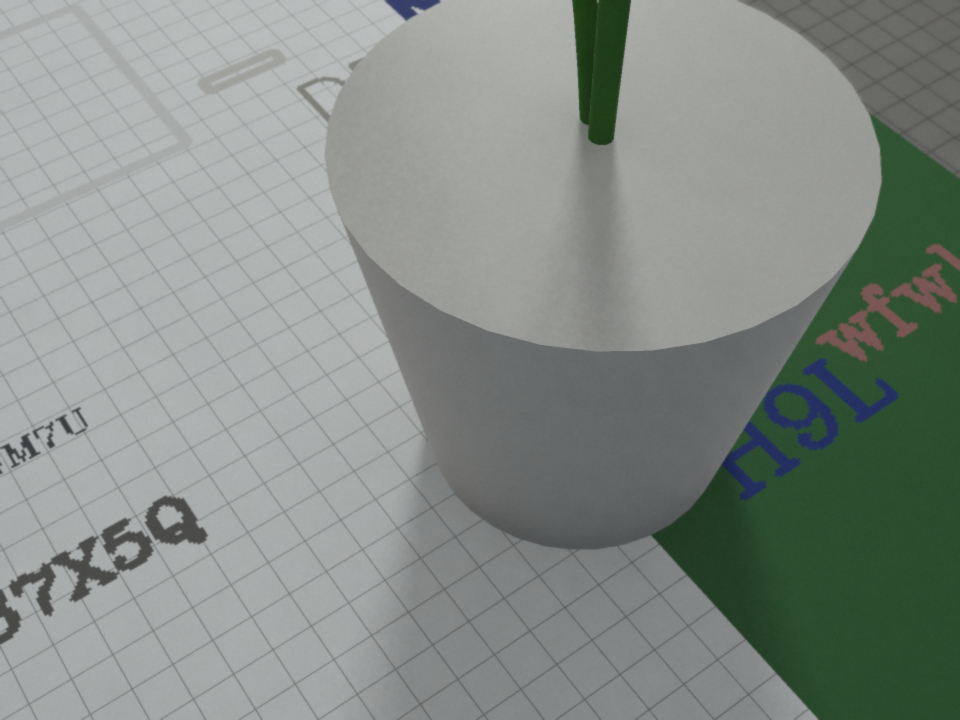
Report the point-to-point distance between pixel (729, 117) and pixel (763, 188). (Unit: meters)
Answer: about 0.017 m
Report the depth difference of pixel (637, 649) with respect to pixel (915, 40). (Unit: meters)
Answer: about -1.208 m
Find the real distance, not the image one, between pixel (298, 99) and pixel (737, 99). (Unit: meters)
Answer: about 0.154 m
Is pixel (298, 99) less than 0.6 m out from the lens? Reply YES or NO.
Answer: YES
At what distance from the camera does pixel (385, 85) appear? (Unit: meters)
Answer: about 0.204 m
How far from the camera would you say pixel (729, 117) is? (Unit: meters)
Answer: about 0.199 m
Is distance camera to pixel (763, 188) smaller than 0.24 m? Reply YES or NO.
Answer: YES
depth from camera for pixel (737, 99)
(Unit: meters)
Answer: about 0.201 m
